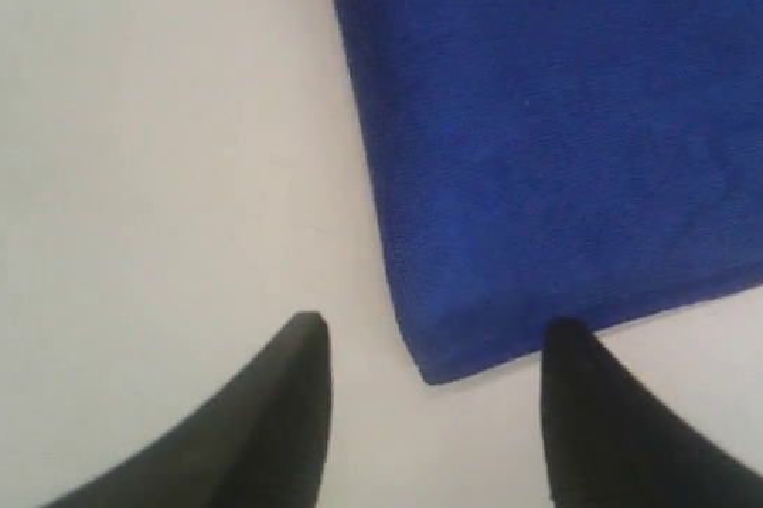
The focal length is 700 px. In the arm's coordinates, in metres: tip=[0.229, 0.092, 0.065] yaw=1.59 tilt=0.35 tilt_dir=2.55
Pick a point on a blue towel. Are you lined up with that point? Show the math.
Blue towel: at (623, 75)
Spot straight below the gripper: (385, 296)
Offset right in the picture ≈ 0.063 m
Offset up in the picture ≈ 0.058 m
Picture right, in the arm's axes = (cos(yaw), sin(yaw)) = (cos(1.59), sin(1.59)) = (-0.019, 1.000)
Picture up, in the arm's axes = (-sin(yaw), cos(yaw)) = (-1.000, -0.019)
Move = offset right × picture right + offset up × picture up = 0.063 × (-0.019, 1.000) + 0.058 × (-1.000, -0.019) = (-0.059, 0.062) m
New position = tip + move = (0.229, 0.092) + (-0.059, 0.062) = (0.170, 0.154) m
Distance to move = √((-0.059)² + 0.062²) = 0.086 m
Lined up (within 0.02 m)? 0.086 ≥ 0.02, so no
